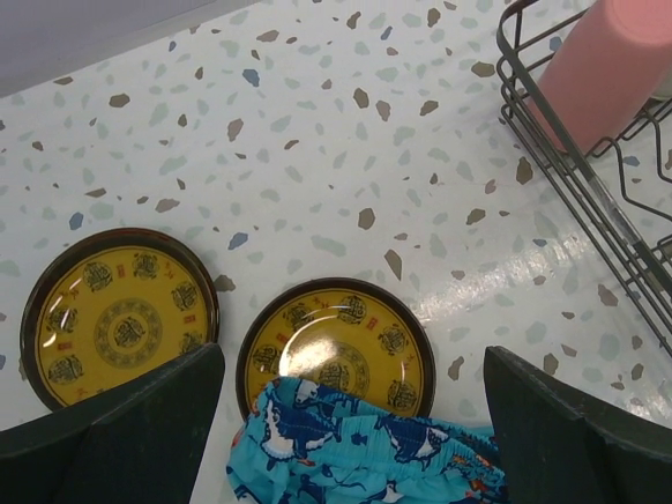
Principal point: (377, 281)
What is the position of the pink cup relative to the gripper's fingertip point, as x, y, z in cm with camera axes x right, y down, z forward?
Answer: (15.2, -16.0, 11.6)
